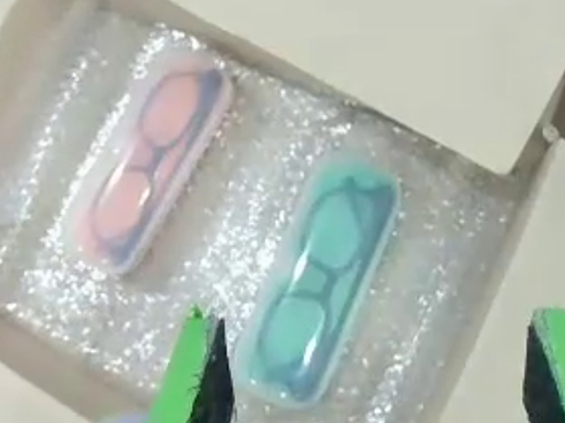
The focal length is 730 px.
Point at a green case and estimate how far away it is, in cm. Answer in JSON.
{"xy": [323, 284], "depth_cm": 45.7}
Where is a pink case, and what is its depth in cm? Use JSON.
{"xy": [150, 162], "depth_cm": 50.9}
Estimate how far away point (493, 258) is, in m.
0.46
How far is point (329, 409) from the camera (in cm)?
45.3
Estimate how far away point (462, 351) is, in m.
0.39
